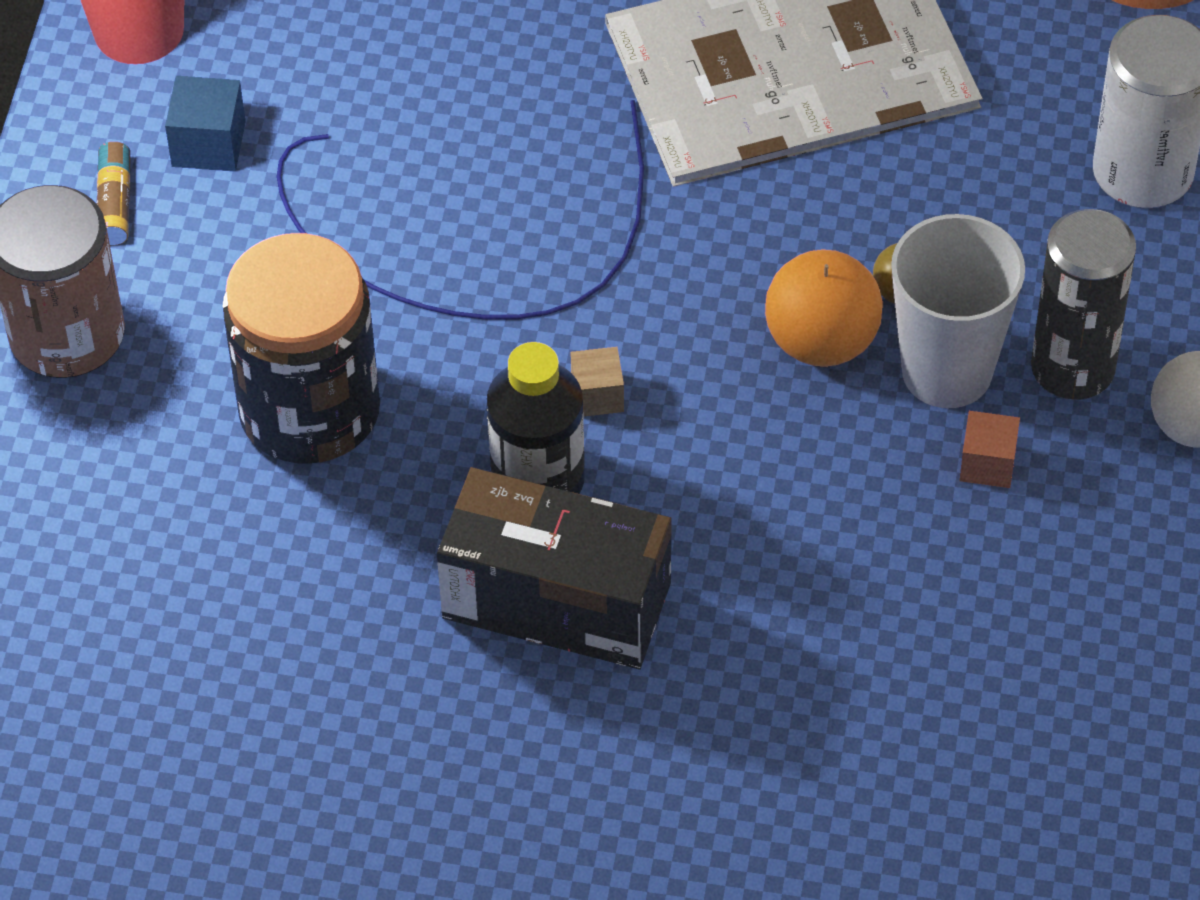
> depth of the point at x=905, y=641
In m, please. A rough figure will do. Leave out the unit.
2.4
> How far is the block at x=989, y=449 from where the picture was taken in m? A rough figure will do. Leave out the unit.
2.4
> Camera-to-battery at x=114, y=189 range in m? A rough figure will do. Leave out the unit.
2.5
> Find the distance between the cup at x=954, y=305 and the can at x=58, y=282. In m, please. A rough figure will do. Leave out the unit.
0.6
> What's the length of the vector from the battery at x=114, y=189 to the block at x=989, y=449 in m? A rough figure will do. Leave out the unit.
0.6
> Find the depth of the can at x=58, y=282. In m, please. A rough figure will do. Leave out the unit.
2.4
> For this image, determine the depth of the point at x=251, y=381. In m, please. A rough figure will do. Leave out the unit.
2.4
